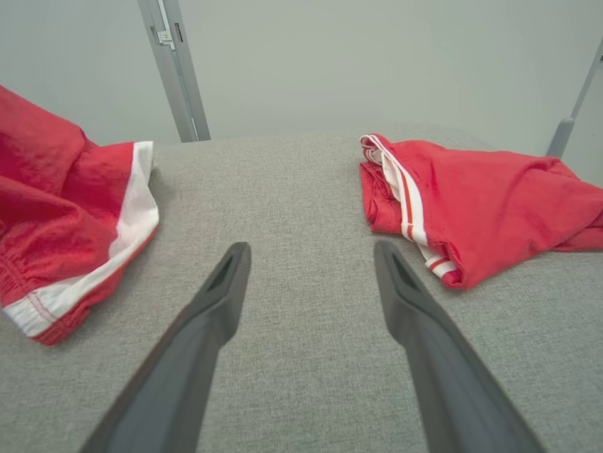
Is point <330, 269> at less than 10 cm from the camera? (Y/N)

N

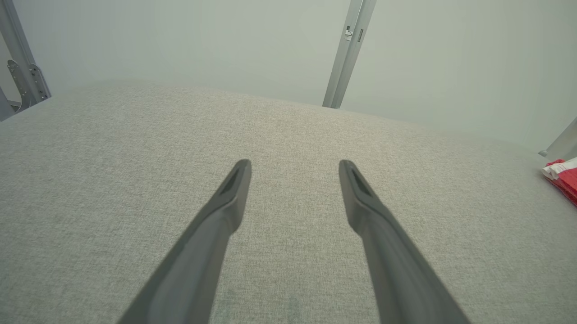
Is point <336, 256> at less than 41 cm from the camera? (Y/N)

Y

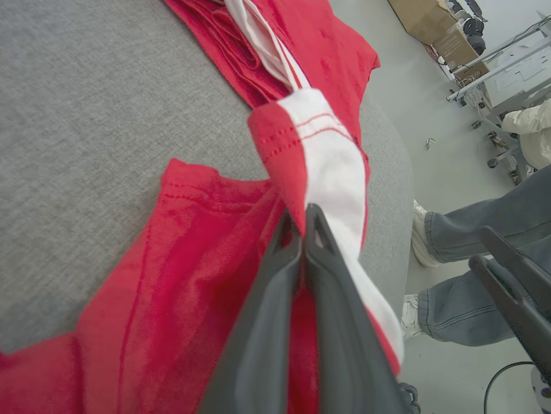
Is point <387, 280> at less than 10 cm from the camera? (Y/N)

N

